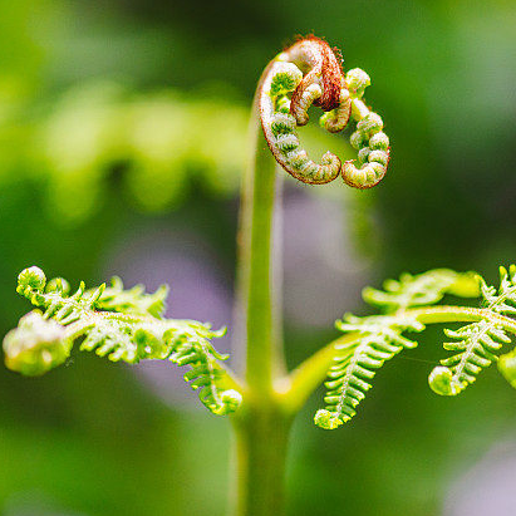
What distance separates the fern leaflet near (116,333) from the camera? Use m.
Around 0.199 metres.
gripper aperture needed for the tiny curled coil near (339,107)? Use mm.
Roughly 18 millimetres.
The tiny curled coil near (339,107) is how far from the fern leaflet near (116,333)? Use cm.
Approximately 4.8 centimetres.
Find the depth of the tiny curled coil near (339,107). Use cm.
That's 21.1 centimetres.
